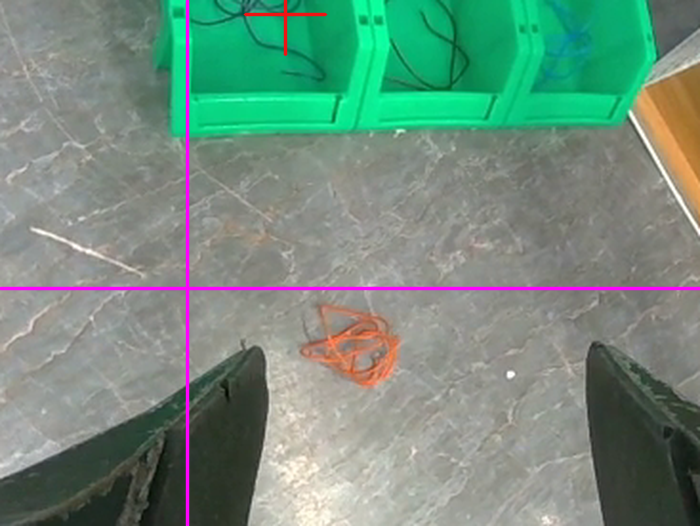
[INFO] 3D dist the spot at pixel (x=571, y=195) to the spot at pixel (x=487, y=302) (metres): 0.13
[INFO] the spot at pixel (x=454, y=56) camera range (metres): 0.58
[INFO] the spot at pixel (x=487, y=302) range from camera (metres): 0.57
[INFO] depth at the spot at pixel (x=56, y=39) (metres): 0.48
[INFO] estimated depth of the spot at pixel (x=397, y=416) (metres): 0.53
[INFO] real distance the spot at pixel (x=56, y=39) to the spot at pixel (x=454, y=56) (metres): 0.28
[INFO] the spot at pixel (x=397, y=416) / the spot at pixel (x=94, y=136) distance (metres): 0.27
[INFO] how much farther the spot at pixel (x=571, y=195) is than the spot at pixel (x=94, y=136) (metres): 0.13
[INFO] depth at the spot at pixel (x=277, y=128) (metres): 0.49
